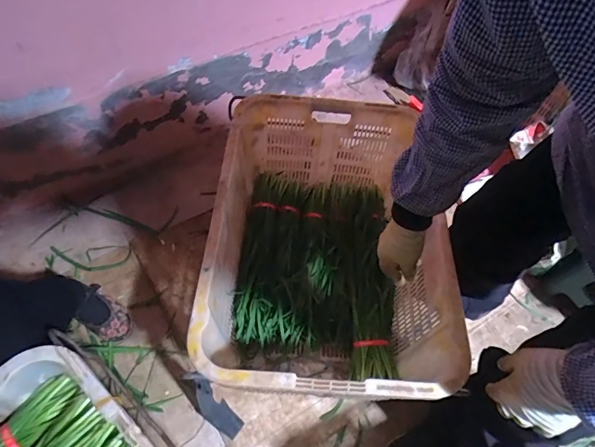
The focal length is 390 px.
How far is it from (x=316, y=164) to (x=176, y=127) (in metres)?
0.661

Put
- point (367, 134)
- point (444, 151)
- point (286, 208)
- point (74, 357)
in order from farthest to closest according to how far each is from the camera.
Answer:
point (286, 208)
point (367, 134)
point (74, 357)
point (444, 151)

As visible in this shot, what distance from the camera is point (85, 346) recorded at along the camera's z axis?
41.54 inches

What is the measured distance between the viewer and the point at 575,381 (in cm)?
45.5

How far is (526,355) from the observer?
0.541 m

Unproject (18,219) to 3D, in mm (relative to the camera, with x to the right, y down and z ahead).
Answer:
(-967, -12, 1360)

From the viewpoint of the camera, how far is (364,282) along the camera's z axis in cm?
101.3

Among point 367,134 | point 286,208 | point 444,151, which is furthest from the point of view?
point 286,208

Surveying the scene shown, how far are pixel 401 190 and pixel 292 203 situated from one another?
0.693 metres

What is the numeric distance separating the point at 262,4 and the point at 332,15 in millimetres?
255

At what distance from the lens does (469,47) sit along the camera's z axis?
14.45 inches

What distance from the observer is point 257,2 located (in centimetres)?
136.7

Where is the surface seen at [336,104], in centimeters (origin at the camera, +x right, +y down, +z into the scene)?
(10.5, -32.2, 106.5)

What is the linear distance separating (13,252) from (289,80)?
1.168 meters

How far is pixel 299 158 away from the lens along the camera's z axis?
4.088 ft

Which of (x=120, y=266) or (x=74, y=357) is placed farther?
(x=120, y=266)

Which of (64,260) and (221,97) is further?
(221,97)

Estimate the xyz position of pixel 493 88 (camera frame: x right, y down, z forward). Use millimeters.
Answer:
(196, -135, 392)

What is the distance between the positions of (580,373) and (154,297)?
40.12 inches

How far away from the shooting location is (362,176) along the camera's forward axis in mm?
1251

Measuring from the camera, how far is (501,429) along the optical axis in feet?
3.017

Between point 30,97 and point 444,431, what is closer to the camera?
point 444,431

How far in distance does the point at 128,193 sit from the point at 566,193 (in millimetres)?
1407
